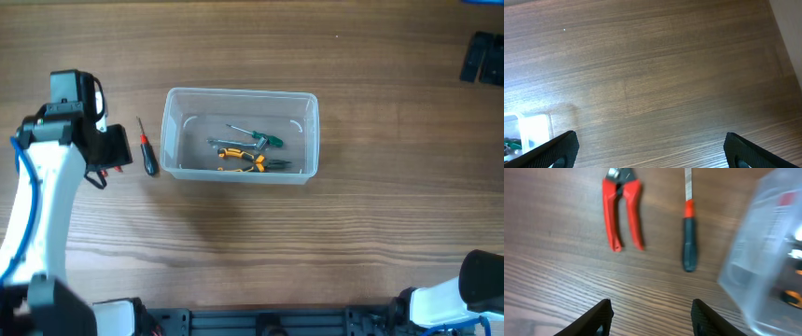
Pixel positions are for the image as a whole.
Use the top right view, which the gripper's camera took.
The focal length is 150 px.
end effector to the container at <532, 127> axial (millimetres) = 234
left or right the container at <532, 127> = left
